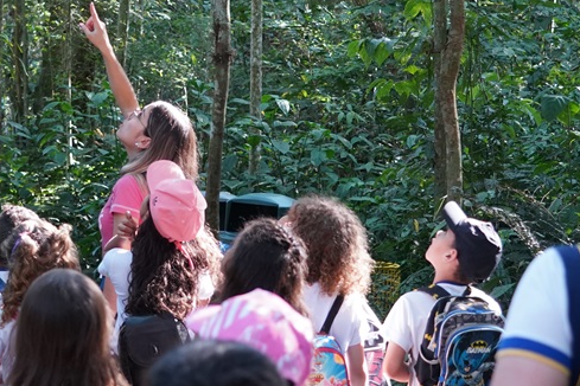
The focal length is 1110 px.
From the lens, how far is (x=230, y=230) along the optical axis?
1083 cm

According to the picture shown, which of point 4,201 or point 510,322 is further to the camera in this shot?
point 4,201

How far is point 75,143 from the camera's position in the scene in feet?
39.1

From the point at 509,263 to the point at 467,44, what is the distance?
77.3 inches

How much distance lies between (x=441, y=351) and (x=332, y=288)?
478 millimetres

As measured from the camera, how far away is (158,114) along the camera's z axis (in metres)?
5.08

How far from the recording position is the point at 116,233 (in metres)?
5.11

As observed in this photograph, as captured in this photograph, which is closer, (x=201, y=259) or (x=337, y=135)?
(x=201, y=259)

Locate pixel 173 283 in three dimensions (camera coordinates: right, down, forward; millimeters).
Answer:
(-451, 352, 4307)

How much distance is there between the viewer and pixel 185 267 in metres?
4.37

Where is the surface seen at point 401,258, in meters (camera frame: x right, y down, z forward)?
(0.94, 0.56, 9.55)

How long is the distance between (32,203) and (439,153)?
4436 millimetres

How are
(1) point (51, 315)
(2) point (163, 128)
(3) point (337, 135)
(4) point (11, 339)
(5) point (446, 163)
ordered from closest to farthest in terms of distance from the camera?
(1) point (51, 315)
(4) point (11, 339)
(2) point (163, 128)
(5) point (446, 163)
(3) point (337, 135)

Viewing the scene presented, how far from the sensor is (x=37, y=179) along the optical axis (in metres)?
10.8

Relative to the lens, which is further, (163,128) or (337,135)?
(337,135)

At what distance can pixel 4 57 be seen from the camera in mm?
11382

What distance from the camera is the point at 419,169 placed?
1045cm

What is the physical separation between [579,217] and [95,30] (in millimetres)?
4404

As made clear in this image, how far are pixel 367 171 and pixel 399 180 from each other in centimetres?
173

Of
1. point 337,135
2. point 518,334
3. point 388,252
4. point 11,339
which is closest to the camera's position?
point 518,334

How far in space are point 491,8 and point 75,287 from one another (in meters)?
9.81

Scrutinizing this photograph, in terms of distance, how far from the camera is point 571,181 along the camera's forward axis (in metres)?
9.38

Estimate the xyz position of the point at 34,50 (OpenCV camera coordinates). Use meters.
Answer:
(-3.70, -2.08, 15.89)
